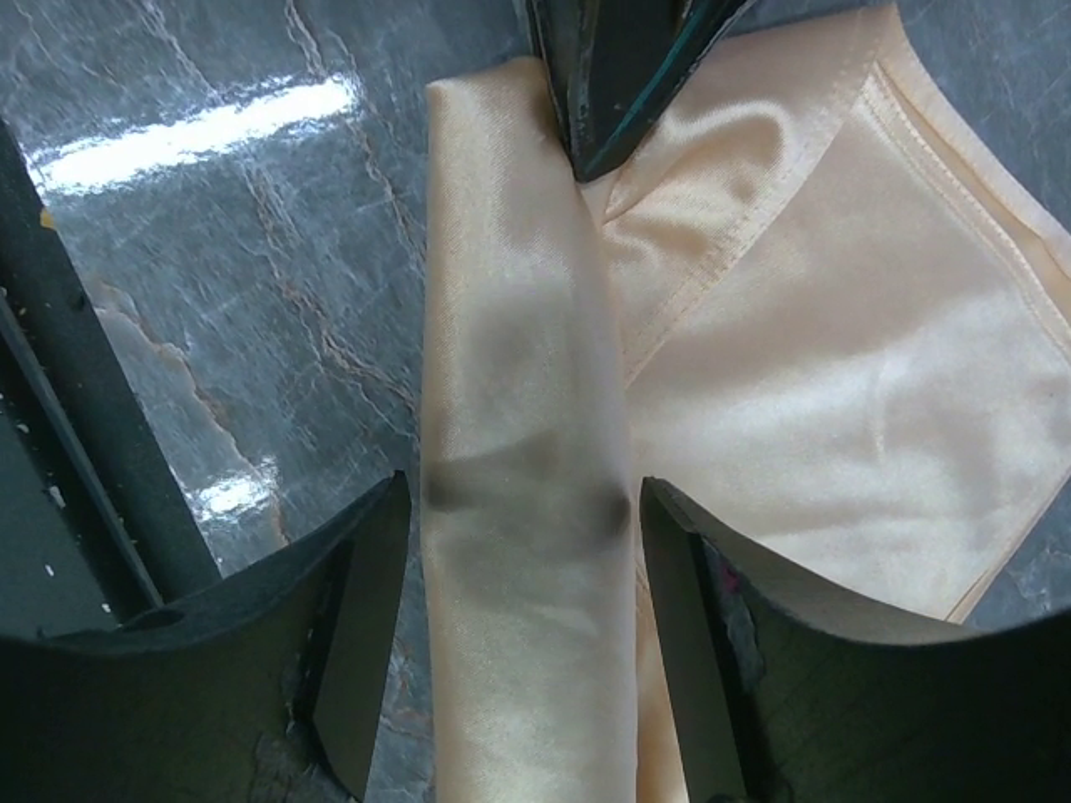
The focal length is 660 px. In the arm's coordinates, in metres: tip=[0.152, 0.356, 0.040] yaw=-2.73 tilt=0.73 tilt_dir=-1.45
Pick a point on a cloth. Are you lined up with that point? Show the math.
Cloth: pixel (797, 317)
Spot straight below the gripper: (518, 487)
Gap right in the picture ≈ 0.088 m
Gap up in the picture ≈ 0.038 m
Picture right, in the arm's axes = (cos(yaw), sin(yaw)) = (cos(-2.73), sin(-2.73)) = (-0.916, -0.400)
Picture up, in the arm's axes = (-sin(yaw), cos(yaw)) = (0.400, -0.916)
Move = gap right × picture right + gap up × picture up = 0.088 × (-0.916, -0.400) + 0.038 × (0.400, -0.916) = (-0.065, -0.070) m
New position = tip + move = (0.152, 0.356) + (-0.065, -0.070) = (0.087, 0.286) m
Length of the move = √((-0.065)² + (-0.070)²) = 0.096 m
Lined up (within 0.02 m)? 0.096 ≥ 0.02, so no
